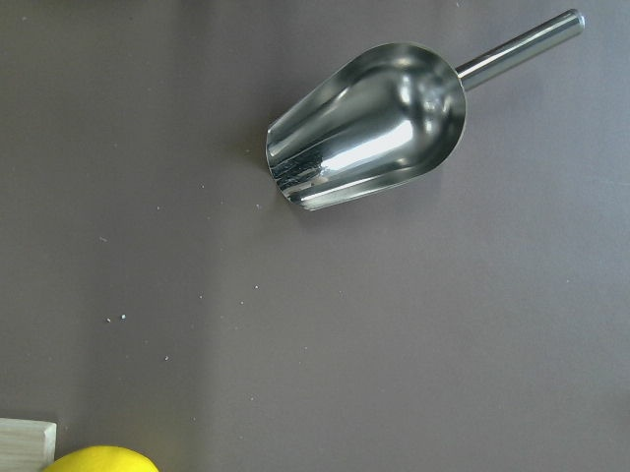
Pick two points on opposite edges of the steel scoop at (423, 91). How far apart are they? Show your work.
Actual size ≈ 8.4 cm
Opposite edges: (391, 43), (457, 142)
Size in pixels = sqrt((457 - 391)^2 + (142 - 43)^2) = 119 px
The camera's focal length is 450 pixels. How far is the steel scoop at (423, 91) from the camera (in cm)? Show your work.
Distance from the camera = focal length * actual size / size in pixels = 450 * 8.4 / 119 = 31.8 cm
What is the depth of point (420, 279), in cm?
36.2
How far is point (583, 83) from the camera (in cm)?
37.1
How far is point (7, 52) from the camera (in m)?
0.34
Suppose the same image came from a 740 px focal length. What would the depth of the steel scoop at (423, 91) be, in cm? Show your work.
Distance from the camera = focal length * actual size / size in pixels = 740 * 8.4 / 119 = 52.2 cm
